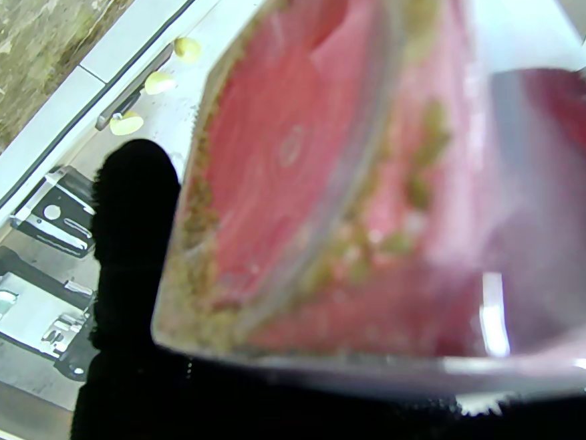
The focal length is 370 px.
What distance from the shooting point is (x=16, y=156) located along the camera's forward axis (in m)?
0.550

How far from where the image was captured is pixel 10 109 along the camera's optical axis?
40.1cm

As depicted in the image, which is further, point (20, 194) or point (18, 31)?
point (20, 194)

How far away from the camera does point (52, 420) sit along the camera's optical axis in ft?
1.853

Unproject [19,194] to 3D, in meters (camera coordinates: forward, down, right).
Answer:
(0.554, -0.036, -0.384)

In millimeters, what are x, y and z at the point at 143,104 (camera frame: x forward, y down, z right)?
(602, -183, -234)

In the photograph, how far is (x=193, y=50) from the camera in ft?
2.049

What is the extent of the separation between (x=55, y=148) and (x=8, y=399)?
1.178 feet

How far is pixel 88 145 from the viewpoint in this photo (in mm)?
580

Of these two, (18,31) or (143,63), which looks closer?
(18,31)

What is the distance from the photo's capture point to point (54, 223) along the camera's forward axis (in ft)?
1.859

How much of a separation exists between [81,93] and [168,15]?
18.9cm

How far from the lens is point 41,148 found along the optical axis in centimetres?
56.1

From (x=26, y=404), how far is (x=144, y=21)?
1.964ft

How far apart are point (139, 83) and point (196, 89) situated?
0.085 meters

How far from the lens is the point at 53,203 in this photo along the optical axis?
22.31 inches

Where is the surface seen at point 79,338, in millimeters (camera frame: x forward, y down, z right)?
(582, 175, -315)

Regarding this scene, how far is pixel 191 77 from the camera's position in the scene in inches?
24.55

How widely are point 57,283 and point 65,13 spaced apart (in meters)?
0.377

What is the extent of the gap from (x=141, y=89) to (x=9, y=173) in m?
0.216

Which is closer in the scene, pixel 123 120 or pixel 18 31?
pixel 18 31
